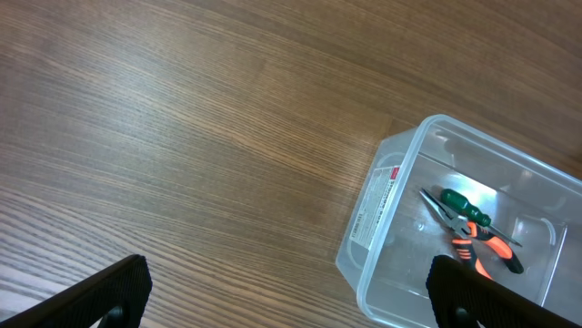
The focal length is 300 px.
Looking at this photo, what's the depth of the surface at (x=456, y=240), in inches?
The depth is 14.1 inches.

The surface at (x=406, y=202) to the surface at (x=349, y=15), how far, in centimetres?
Close to 23.1 centimetres.

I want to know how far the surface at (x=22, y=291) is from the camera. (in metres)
Maybe 0.282 metres.

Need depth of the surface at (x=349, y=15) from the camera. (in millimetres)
That's 346 millimetres.

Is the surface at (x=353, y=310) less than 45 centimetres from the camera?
Yes.

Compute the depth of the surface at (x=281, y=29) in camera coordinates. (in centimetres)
33.2 centimetres, roughly.

